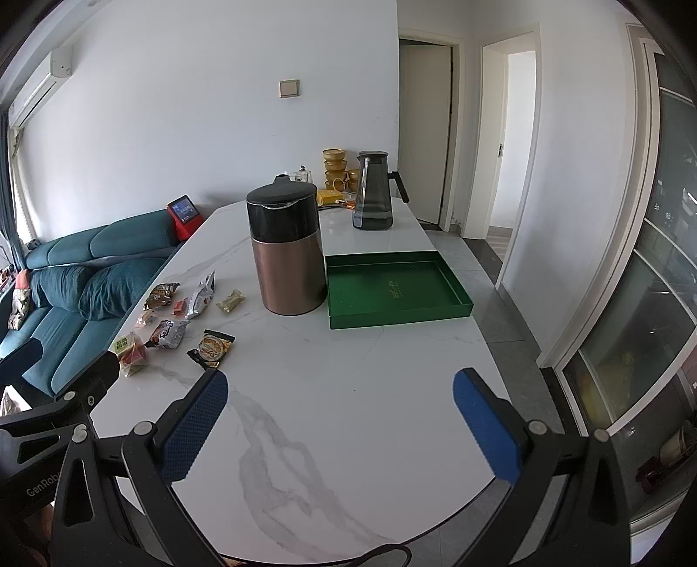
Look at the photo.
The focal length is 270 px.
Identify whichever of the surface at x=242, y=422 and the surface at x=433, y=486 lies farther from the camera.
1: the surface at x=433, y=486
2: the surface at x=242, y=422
2: the surface at x=242, y=422
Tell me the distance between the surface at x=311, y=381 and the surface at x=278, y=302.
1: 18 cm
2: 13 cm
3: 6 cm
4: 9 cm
1: 18 cm
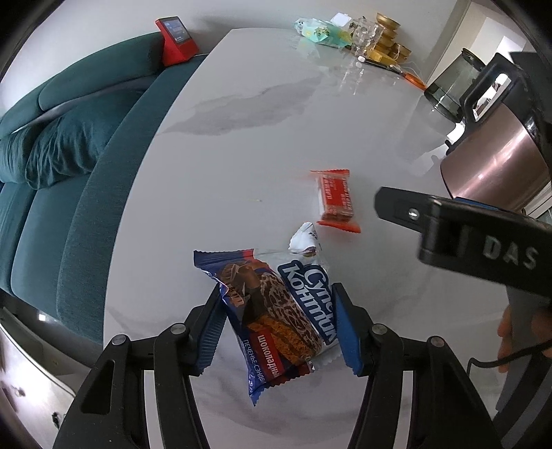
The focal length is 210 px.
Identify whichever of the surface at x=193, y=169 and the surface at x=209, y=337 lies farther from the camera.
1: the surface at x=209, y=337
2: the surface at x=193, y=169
2: the surface at x=193, y=169
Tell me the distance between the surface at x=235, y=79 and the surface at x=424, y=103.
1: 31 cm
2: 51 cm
2: 51 cm
